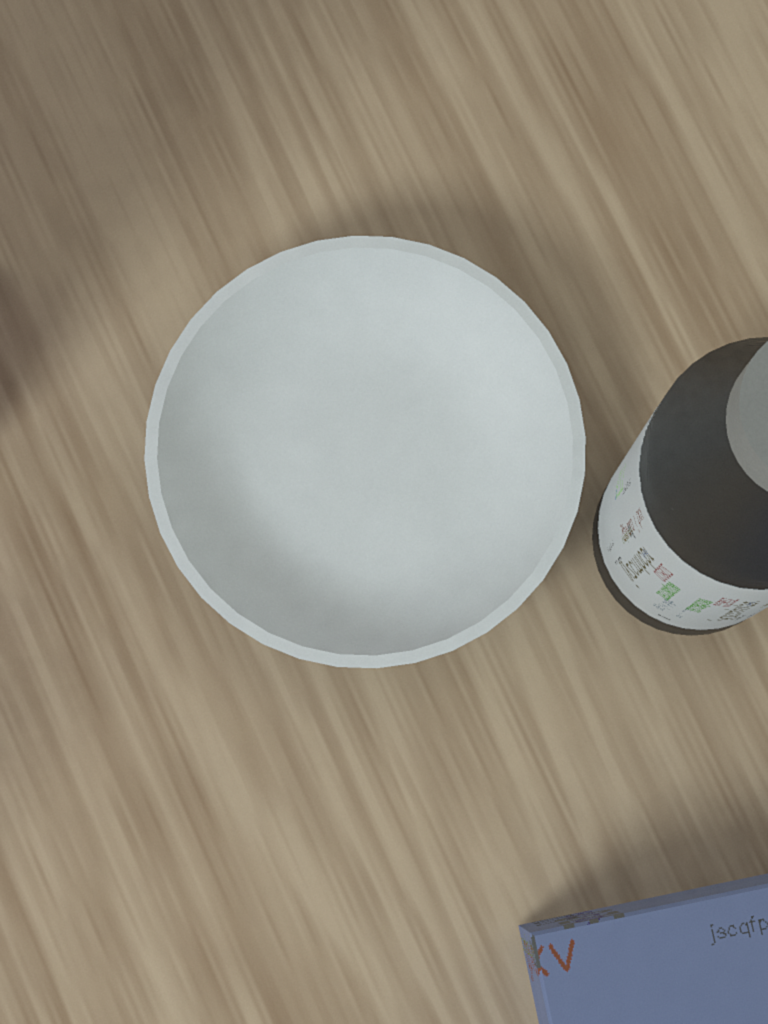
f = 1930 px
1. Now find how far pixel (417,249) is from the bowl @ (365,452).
2.0 inches.
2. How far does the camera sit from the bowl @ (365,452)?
18.9 inches.
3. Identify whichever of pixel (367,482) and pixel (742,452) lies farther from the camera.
Pixel (367,482).
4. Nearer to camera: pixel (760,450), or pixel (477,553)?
Pixel (760,450).
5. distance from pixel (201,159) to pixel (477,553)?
4.9 inches.
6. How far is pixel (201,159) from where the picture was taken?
19.5 inches.
